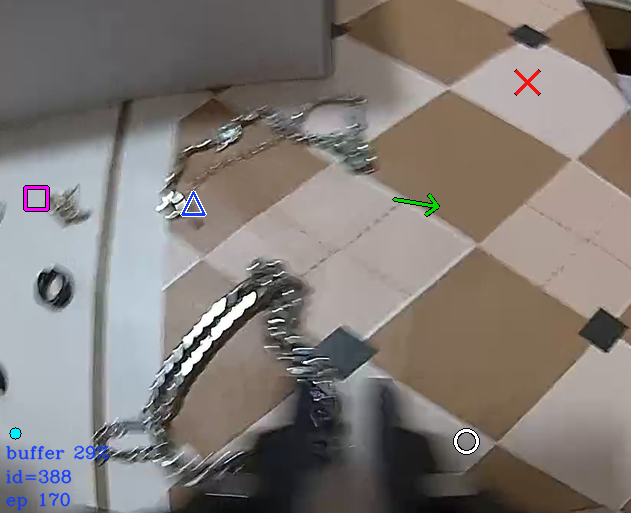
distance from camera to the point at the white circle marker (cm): 12
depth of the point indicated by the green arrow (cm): 14
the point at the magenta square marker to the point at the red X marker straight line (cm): 19
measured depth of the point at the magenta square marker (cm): 15
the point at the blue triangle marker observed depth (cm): 15
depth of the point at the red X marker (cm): 16
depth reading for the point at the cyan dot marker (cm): 13
